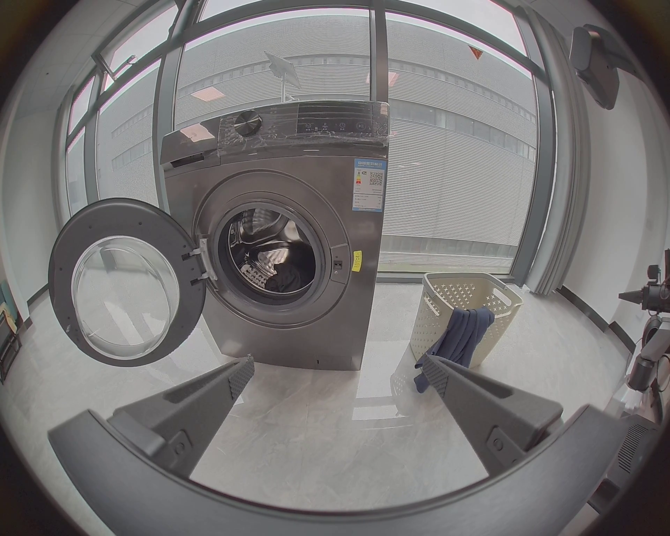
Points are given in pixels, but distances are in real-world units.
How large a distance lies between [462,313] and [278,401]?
0.667 metres

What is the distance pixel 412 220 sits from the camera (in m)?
1.196

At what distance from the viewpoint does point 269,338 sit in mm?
585

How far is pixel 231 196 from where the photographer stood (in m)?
0.388

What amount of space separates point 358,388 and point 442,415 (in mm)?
328

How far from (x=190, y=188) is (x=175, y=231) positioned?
0.119 meters

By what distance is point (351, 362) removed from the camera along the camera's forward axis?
62.7cm

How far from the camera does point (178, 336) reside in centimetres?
41.3

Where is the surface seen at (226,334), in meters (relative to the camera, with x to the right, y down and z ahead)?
(-0.410, 0.258, 0.598)

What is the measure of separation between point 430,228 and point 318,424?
1.323m

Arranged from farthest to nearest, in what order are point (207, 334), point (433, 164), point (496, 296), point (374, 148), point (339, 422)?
1. point (433, 164)
2. point (207, 334)
3. point (496, 296)
4. point (339, 422)
5. point (374, 148)

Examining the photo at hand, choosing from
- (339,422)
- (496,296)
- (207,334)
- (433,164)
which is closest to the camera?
(339,422)

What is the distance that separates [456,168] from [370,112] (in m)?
1.127

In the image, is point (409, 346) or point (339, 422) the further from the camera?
point (409, 346)

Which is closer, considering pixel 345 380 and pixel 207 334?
pixel 345 380

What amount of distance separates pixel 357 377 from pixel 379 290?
666 mm

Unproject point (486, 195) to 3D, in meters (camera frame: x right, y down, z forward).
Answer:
(1.171, -0.545, 1.079)

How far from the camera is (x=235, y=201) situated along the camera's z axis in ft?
1.291

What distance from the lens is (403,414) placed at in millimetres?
491

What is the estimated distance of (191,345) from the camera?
69.0cm

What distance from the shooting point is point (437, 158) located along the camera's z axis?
1001mm

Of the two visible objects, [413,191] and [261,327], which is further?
[413,191]

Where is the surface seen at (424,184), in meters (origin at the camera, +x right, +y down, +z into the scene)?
(0.608, -0.558, 1.084)
